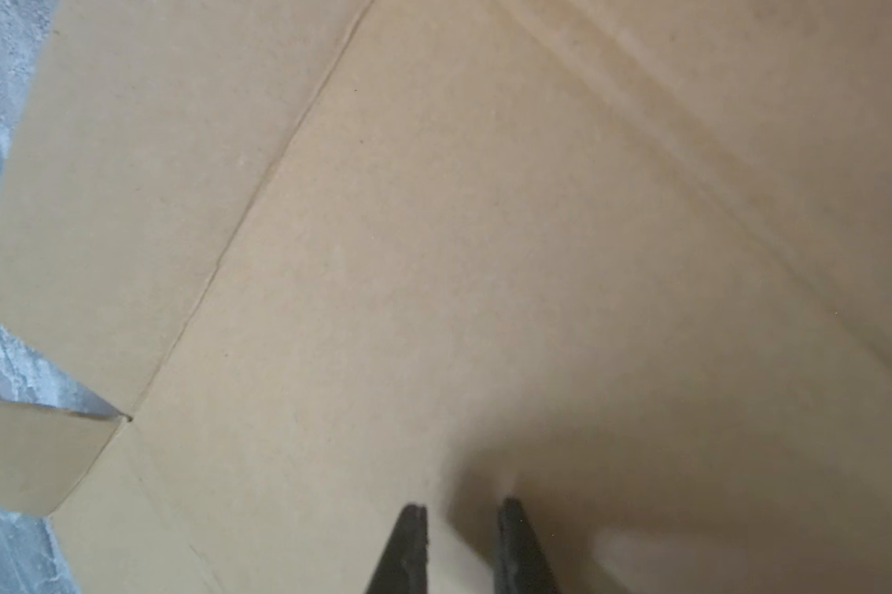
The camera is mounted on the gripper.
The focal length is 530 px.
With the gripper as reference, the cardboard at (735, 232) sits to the right.
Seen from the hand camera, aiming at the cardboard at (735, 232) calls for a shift up.
